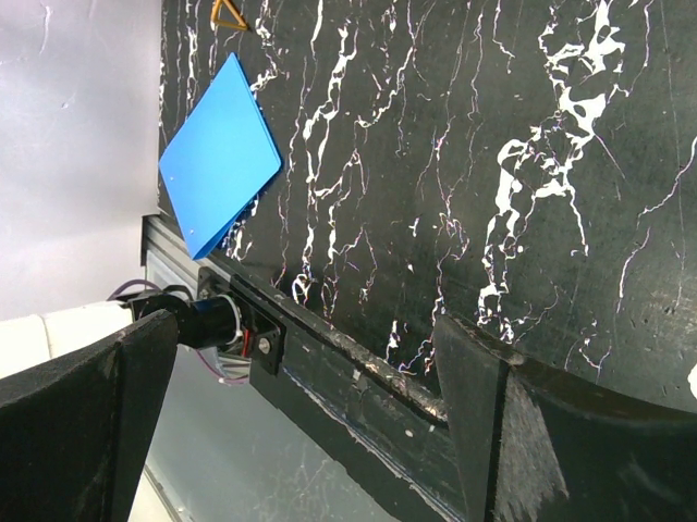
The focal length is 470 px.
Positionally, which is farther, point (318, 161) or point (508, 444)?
point (318, 161)

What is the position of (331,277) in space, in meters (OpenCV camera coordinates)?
(-0.017, 0.017, 0.477)

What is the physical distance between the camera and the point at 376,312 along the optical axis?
17.26 inches

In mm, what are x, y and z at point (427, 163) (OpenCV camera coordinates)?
(62, -77, 378)

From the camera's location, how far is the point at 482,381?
10.4cm

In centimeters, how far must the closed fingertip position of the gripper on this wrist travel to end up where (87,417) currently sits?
7.0

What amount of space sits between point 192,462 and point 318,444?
1.271ft

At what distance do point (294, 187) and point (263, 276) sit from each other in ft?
0.411

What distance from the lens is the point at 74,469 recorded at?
8.5 centimetres

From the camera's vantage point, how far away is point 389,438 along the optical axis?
0.449 m

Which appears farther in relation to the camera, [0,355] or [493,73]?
[0,355]

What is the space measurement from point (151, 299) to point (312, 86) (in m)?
0.279

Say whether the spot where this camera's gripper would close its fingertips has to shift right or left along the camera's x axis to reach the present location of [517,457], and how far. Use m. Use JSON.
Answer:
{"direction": "right", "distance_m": 0.046}

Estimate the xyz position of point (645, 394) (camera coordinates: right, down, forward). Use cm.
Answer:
(17.8, 8.0, 28.8)

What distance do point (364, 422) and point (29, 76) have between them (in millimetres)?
611

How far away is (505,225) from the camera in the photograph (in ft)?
1.108

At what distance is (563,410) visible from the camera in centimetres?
7.2

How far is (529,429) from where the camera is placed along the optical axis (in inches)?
3.22

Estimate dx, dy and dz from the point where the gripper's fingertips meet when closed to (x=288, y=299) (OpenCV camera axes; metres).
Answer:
(-0.055, 0.025, 0.387)

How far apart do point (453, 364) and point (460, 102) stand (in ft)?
0.891

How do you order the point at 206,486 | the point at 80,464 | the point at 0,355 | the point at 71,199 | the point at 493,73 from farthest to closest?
the point at 206,486 > the point at 71,199 > the point at 0,355 > the point at 493,73 > the point at 80,464

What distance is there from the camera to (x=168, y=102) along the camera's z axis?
2.231 feet

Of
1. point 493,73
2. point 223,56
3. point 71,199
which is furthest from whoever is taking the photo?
point 71,199

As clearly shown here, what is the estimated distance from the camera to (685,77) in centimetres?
25.6

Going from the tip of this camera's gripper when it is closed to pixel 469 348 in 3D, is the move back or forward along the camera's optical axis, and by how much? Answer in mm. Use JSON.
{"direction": "back", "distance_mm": 35}

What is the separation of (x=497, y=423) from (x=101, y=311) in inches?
18.58

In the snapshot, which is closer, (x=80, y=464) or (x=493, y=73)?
(x=80, y=464)
